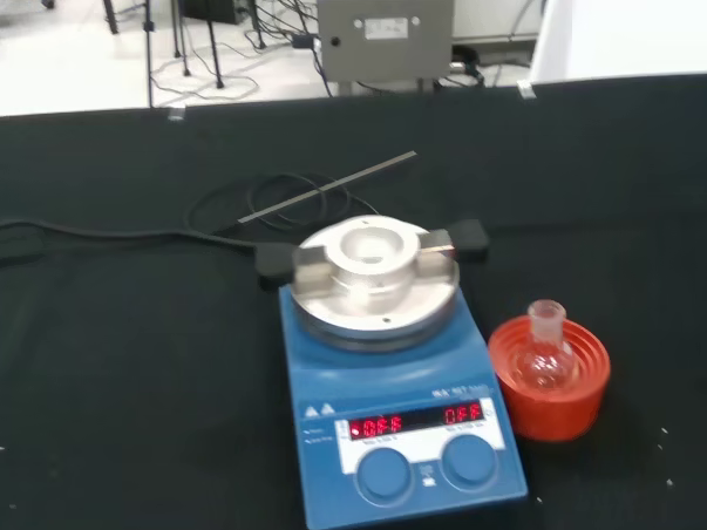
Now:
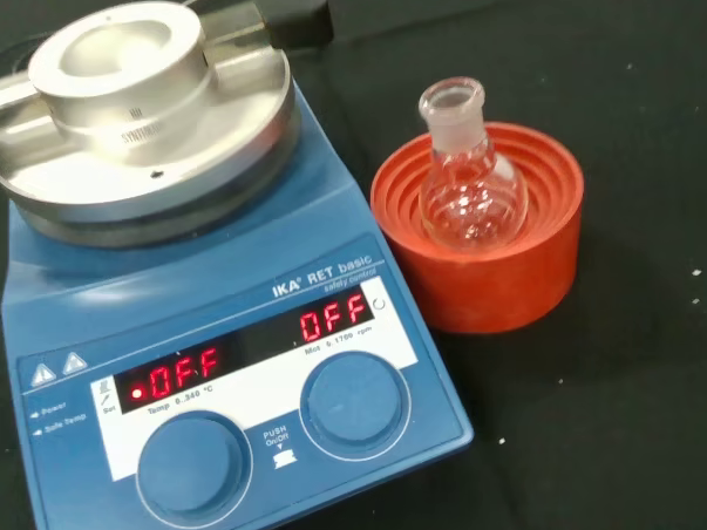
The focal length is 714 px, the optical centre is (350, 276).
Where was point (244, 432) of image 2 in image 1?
[410, 464]
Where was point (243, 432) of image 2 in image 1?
[410, 464]
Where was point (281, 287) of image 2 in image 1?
[437, 392]
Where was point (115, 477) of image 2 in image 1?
[344, 472]
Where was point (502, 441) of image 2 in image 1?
[539, 500]
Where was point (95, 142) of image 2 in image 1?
[351, 293]
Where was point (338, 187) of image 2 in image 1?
[474, 342]
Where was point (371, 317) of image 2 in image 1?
[483, 418]
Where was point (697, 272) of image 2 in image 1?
[664, 431]
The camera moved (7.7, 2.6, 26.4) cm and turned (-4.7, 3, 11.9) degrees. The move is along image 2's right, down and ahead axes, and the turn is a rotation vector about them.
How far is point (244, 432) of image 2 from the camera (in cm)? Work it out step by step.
Match in image 1: (410, 464)
Lens distortion: small
Corrected for the turn = (410, 464) rotated by (4.7, -3, -11.9) degrees = (403, 390)
Shift in x = 403 - 244 = 159 px
Pixels from centre = 403 - 350 = 53 px
Depth = (focal length * move right - pixels from centre * move ahead) / shift = (714 * 7.7 - 53 * 26.4) / 159 = (5497.8 - 1399.2) / 159 = 4098.6 / 159 = 25.8 cm
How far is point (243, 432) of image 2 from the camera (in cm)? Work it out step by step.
Match in image 1: (410, 464)
Lens distortion: small
Corrected for the turn = (410, 464) rotated by (4.7, -3, -11.9) degrees = (403, 390)
Shift in x = 403 - 243 = 160 px
Pixels from centre = 403 - 350 = 53 px
Depth = (focal length * move right - pixels from centre * move ahead) / shift = (714 * 7.7 - 53 * 26.4) / 160 = (5497.8 - 1399.2) / 160 = 4098.6 / 160 = 25.6 cm
